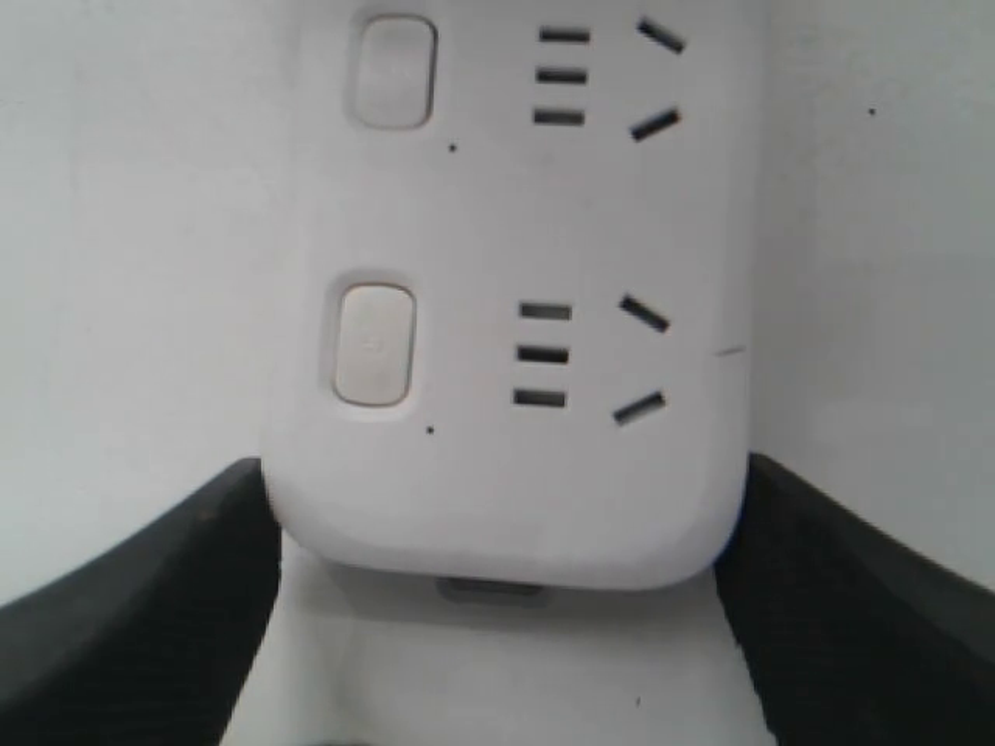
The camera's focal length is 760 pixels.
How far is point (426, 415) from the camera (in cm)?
11.0
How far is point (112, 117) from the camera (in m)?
0.148
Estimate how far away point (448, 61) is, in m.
0.117
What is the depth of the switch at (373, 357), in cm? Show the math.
True size: about 1.8 cm
Opposite edges: (369, 404), (380, 284)
Size in the image = sqrt((380 - 369)^2 + (404 - 284)^2) = 121 px
Depth = focal length * true size / size in the image = 760 * 1.8 / 121 = 11.3 cm
